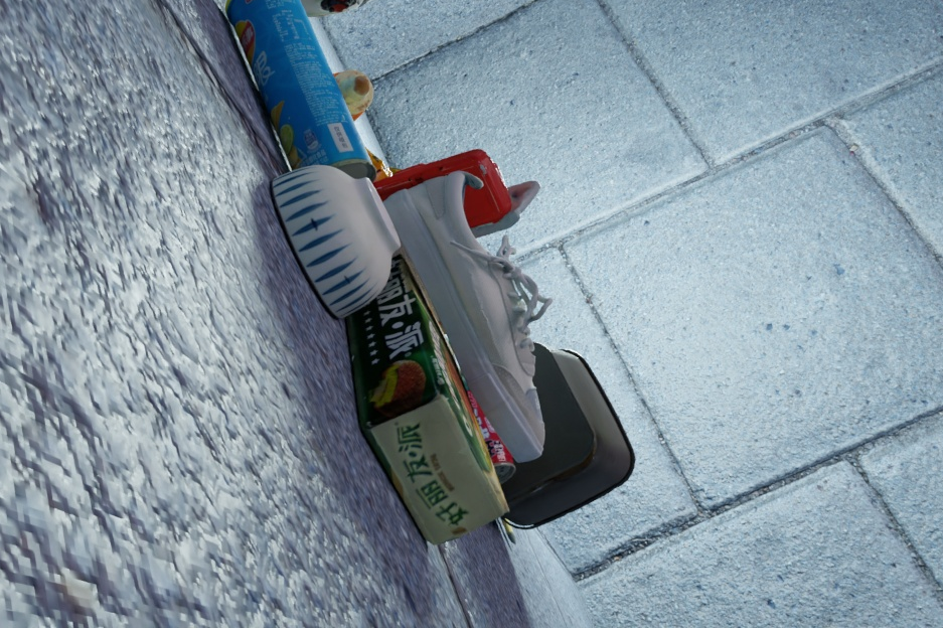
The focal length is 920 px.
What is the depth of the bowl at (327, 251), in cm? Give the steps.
Edge pixels: (301, 167), (369, 303)
Actual size ≈ 11.3 cm
Apparent size = sqrt((369 - 301)^2 + (303 - 167)^2) = 152 px
Distance = focal length * actual size / apparent size = 920 * 11.3 / 152 = 68.4 cm
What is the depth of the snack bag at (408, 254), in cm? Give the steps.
Edge pixels: (408, 186), (445, 336)
Actual size ≈ 19.5 cm
Apparent size = sqrt((445 - 408)^2 + (336 - 186)^2) = 154 px
Distance = focal length * actual size / apparent size = 920 * 19.5 / 154 = 116.5 cm
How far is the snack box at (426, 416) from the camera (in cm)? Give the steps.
Edge pixels: (394, 258), (493, 521)
Actual size ≈ 21.4 cm
Apparent size = sqrt((493 - 394)^2 + (521 - 258)^2) = 281 px
Distance = focal length * actual size / apparent size = 920 * 21.4 / 281 = 70.1 cm
